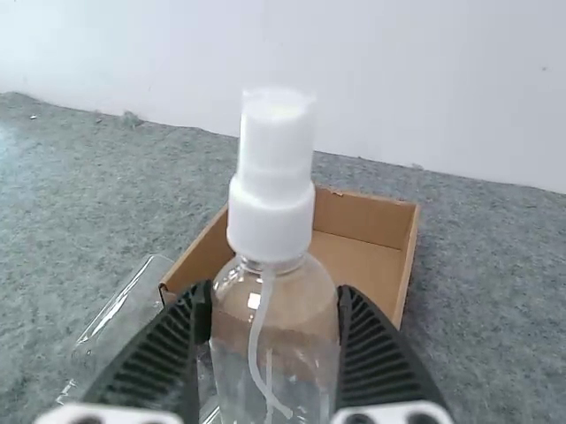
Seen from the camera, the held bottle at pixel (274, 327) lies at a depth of 107 millimeters.
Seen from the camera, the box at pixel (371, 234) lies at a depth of 371 millimeters.
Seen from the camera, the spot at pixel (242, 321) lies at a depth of 109 millimeters.
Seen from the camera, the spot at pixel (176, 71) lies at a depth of 535 millimeters.
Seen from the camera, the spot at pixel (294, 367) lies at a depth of 113 millimeters.
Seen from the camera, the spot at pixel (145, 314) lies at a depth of 268 millimeters.
